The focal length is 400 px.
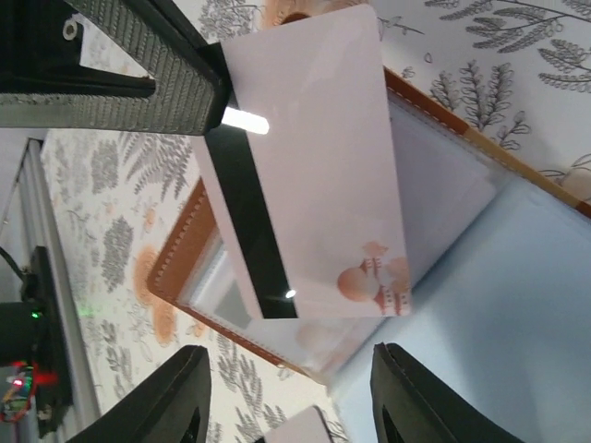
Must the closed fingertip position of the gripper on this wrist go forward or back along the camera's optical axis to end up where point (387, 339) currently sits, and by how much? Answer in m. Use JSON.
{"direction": "forward", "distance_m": 0.031}

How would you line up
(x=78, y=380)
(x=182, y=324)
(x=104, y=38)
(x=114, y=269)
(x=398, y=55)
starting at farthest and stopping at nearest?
(x=104, y=38), (x=78, y=380), (x=114, y=269), (x=182, y=324), (x=398, y=55)

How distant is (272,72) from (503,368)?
0.094 m

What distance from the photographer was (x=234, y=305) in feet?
0.414

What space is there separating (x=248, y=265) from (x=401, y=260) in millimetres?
45

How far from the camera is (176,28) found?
0.097 metres

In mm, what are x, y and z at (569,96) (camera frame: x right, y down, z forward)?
(78, -36, 114)

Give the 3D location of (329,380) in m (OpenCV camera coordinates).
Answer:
(0.012, 0.056, 0.140)

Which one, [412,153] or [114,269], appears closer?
[412,153]

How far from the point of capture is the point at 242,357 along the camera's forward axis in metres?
0.198

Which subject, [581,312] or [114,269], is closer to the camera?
[581,312]

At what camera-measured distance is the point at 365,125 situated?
9.8 cm

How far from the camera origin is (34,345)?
376 mm

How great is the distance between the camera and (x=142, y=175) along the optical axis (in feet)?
0.985

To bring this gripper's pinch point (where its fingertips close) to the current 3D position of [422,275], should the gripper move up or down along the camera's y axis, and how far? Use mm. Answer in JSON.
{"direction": "up", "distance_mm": 19}

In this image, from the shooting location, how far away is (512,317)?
10.1cm

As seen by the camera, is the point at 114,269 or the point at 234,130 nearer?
the point at 234,130

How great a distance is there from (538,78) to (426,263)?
0.065 metres

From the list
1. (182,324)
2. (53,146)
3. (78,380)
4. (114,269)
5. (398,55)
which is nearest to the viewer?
(398,55)

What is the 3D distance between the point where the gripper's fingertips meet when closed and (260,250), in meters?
0.037

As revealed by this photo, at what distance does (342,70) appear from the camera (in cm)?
9.3

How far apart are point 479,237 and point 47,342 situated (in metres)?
0.410

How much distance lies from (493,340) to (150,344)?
225 millimetres

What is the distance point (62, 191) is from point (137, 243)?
0.215 m

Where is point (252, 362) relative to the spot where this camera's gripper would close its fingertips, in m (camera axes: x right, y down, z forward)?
(-0.021, 0.034, 0.097)

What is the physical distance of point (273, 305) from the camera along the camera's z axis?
0.409 ft

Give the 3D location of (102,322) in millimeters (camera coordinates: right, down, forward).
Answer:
(-159, 84, 322)
